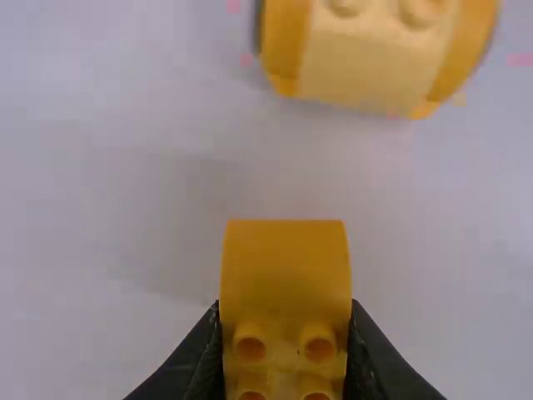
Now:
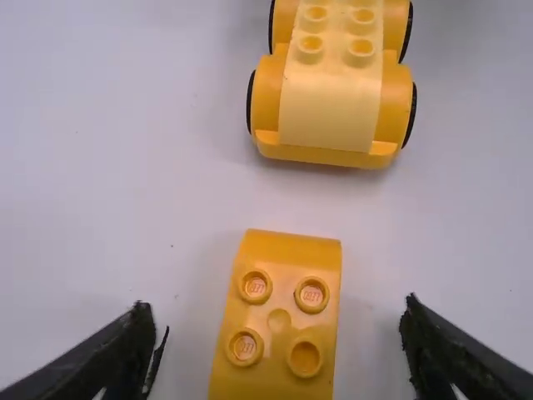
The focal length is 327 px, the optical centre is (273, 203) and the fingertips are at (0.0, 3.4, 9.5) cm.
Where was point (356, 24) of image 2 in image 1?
out of view
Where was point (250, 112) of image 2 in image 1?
[259, 41]
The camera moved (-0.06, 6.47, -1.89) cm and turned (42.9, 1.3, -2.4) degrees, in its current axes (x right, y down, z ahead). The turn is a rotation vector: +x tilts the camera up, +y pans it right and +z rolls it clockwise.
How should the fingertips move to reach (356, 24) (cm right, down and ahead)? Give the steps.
Same point in image 1: out of view, so can't triangulate
Depth ~ 11.2 cm
Right of the camera = (x - centre x) * depth / focal length = (356 - 273) * 11.2 / 327 = 2.8 cm
Down from the camera = (y - centre y) * depth / focal length = (24 - 203) * 11.2 / 327 = -6.1 cm
From the fingertips = (right, down, depth) - fingertips = (2.8, -6.1, 11.2) - (0.0, 3.4, 9.5) = (2.8, -9.5, 1.7) cm
Is that point where the fingertips would close? no
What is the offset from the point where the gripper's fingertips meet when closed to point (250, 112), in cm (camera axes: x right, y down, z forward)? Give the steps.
Same point in image 1: (259, 41)
Lens distortion: small
With the camera's turn undone = (259, 41) rotated by (-42.9, -1.3, 2.4) degrees = (254, 299)
Disparity in y = 299 - 112 = 187 px
Pixels from centre = 299 - 203 = 96 px
Depth = (focal length * move down - pixels from centre * move ahead) / disparity = (327 * 6.47 - 96 * (-1.89)) / 187 = (2115.69 - (-181.44)) / 187 = 2297.13 / 187 = 12.3 cm
Right of the camera = (x - centre x) * depth / focal length = (250 - 273) * 12.3 / 327 = -0.9 cm
Down from the camera = (y - centre y) * depth / focal length = (112 - 203) * 12.3 / 327 = -3.4 cm
From the fingertips = (right, down, depth) - fingertips = (-0.9, -3.4, 12.3) - (0.0, 3.4, 9.5) = (-0.9, -6.8, 2.8) cm
Is that point where the fingertips would close? no
